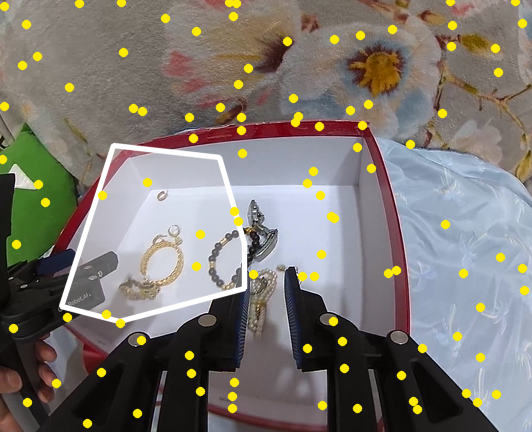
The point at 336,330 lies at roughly 7 cm from the camera.
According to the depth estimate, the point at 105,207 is 26 cm from the camera.
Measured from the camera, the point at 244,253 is 24 cm away.
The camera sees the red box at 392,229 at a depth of 14 cm.
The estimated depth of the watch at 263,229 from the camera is 24 cm.
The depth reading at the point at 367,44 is 18 cm.
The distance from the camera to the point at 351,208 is 25 cm.
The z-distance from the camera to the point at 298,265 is 22 cm.
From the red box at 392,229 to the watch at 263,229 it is 14 cm.
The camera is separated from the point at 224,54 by 22 cm.
